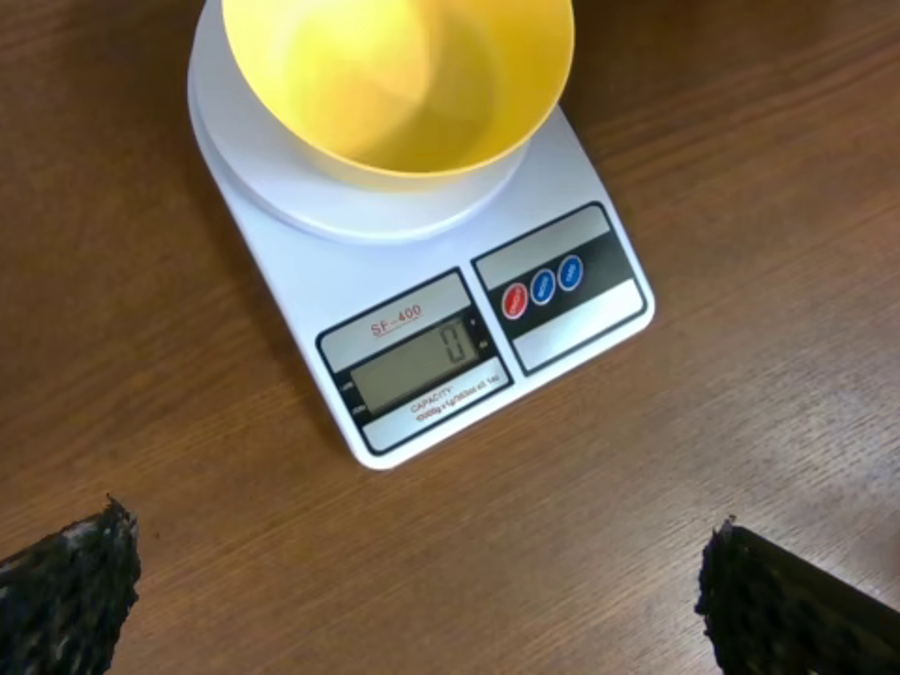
**Does the display measure more than 0.03 meters in width?**
no

**What displacement of the display at pixel 439,349, in camera-frame left/right, up/down and forward/back, would make it coincide with the yellow scoop at pixel 411,83?**
left by 0.011 meters / up by 0.107 meters / back by 0.012 meters

**As the camera sees it, how much left or right, up or down, and forward or back does the scale at pixel 460,287 need to travel to get to the yellow scoop at pixel 411,83?**
left by 0.020 meters / up by 0.081 meters / back by 0.015 meters

